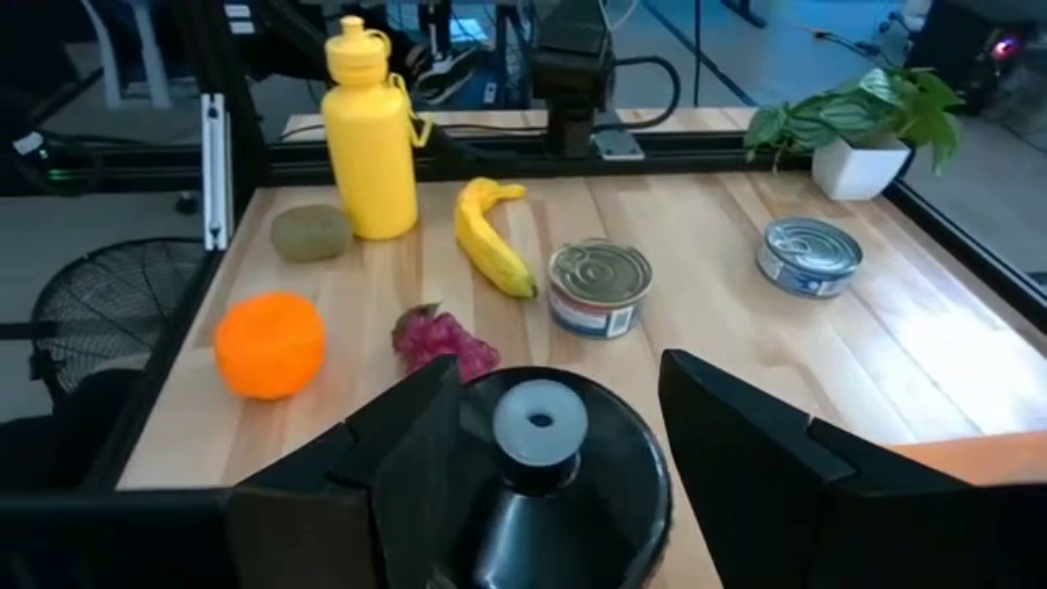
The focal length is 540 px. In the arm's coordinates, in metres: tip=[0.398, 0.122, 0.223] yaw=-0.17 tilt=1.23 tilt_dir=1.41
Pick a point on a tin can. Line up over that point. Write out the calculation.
Tin can: pixel (597, 269)
Spot straight below the gripper: (570, 403)
Error right in the picture ≈ 0.046 m
Error up in the picture ≈ 0.275 m
Picture right, in the arm's axes = (cos(yaw), sin(yaw)) = (cos(-0.17), sin(-0.17)) = (0.986, -0.169)
Picture up, in the arm's axes = (-sin(yaw), cos(yaw)) = (0.169, 0.986)
Move = error right · picture right + error up · picture up = 0.046 · (0.986, -0.169) + 0.275 · (0.169, 0.986) = (0.092, 0.263) m
New position = tip + move = (0.398, 0.122) + (0.092, 0.263) = (0.490, 0.385) m
Distance to move = √(0.092² + 0.263²) = 0.279 m
Lined up before the move (within 0.02 m)? 0.279 ≥ 0.02, so no
